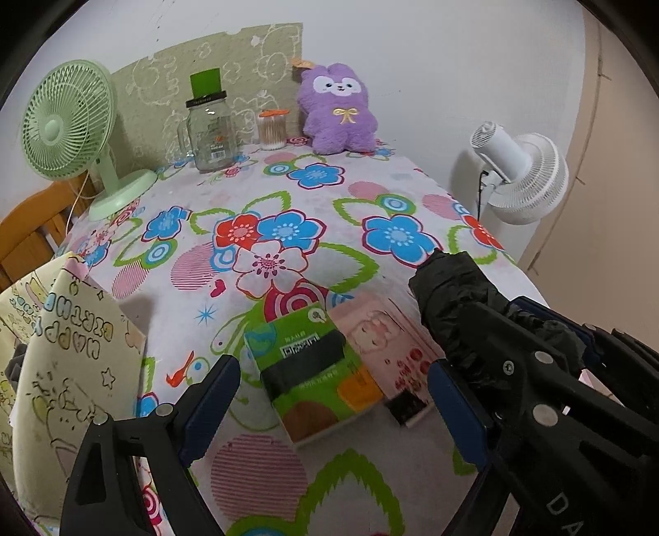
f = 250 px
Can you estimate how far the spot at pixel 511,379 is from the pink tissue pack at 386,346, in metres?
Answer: 0.087
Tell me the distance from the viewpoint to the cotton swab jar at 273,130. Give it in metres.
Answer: 0.405
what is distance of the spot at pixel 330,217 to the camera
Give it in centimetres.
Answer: 26.5
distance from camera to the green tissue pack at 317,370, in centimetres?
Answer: 13.1
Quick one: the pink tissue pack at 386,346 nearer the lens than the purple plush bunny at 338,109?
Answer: yes
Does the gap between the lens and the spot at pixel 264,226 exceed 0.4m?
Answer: no
